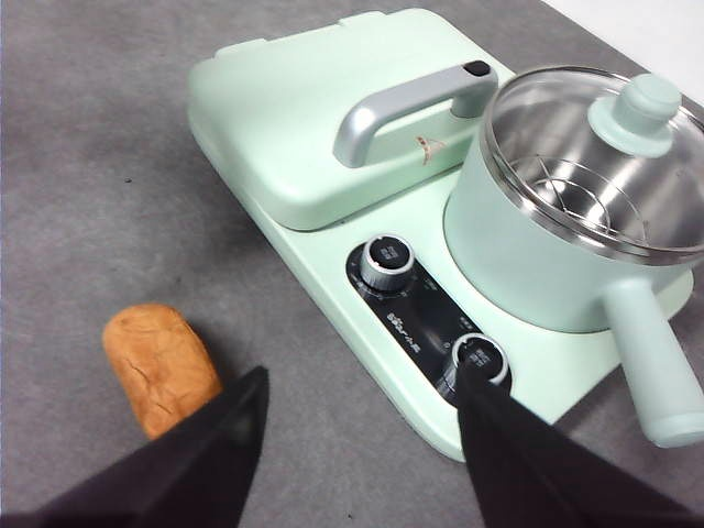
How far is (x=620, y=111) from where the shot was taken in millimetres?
272

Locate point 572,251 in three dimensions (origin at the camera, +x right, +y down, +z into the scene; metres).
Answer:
(0.113, -0.006, 0.265)

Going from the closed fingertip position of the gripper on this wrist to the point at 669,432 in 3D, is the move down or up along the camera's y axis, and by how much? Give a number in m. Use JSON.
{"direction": "down", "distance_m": 0.050}

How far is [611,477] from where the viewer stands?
73 millimetres

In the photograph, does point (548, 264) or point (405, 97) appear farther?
point (405, 97)

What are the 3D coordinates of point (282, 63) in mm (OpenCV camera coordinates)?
(-63, -159, 396)

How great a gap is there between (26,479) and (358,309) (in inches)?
8.31

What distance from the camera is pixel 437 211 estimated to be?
1.221 ft

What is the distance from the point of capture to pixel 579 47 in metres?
0.672

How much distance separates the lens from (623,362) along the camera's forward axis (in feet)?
0.864

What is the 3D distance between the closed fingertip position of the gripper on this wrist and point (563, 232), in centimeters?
18.0

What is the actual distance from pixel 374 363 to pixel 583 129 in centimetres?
20.3

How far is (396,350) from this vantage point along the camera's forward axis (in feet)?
0.984

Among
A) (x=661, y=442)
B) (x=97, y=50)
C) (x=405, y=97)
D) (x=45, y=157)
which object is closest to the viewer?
(x=661, y=442)

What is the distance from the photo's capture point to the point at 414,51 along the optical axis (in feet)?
1.431

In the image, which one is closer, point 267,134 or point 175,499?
point 175,499

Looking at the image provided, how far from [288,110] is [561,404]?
0.268 meters

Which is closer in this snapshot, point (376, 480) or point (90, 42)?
point (376, 480)

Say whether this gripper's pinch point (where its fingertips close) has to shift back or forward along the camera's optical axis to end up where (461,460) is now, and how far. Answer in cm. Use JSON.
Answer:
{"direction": "forward", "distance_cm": 15.4}

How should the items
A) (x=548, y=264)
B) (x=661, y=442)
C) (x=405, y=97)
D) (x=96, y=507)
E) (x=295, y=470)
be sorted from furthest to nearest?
(x=405, y=97)
(x=295, y=470)
(x=548, y=264)
(x=661, y=442)
(x=96, y=507)

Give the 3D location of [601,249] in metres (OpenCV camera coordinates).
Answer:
(0.124, -0.007, 0.258)

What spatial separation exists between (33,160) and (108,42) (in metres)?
0.182

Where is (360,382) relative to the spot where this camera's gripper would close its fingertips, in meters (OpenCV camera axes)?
(-0.001, 0.054, 0.221)

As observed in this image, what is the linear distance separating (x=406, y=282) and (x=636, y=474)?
0.203 meters

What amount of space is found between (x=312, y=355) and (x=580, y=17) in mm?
652

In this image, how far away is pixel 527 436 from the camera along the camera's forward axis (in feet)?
0.280

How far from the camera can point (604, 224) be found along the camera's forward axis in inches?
13.52
